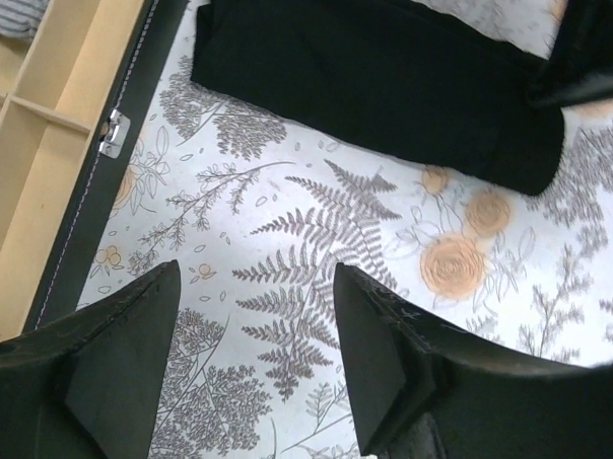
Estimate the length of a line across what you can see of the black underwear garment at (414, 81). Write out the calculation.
True span ≈ 23.8 cm
Edge pixels: (210, 2), (562, 139)
Apparent span = √((562 − 210)² + (139 − 2)²) = 378 px
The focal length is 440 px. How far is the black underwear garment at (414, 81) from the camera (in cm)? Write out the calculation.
Distance = focal length × true span ÷ apparent span = 440 × 23.8 ÷ 378 = 27.7 cm
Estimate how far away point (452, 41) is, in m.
0.274
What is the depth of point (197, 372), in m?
0.287
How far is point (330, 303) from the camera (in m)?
0.283
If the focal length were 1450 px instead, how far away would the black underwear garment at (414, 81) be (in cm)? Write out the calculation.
Distance = focal length × true span ÷ apparent span = 1450 × 23.8 ÷ 378 = 91.3 cm
